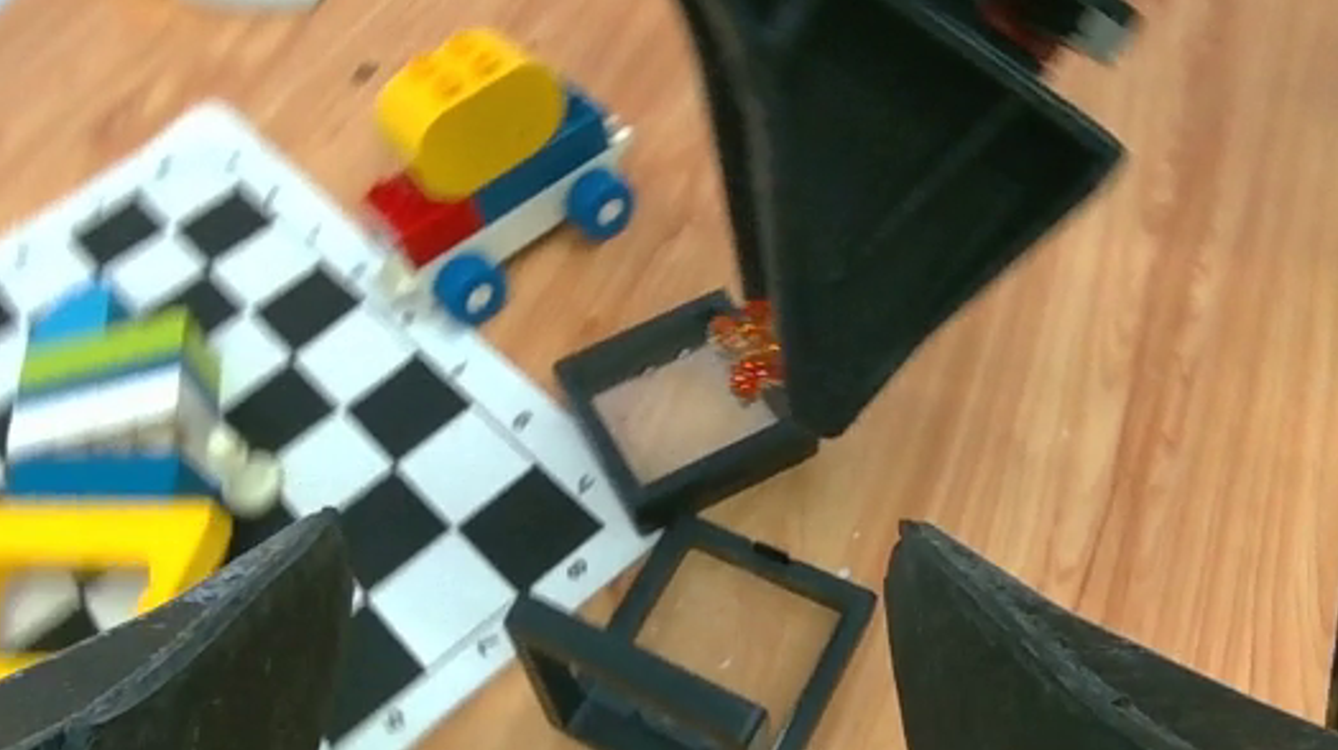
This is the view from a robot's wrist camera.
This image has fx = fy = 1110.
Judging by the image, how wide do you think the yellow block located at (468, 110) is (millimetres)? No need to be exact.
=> 58mm
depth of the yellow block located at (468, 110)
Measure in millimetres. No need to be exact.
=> 383mm
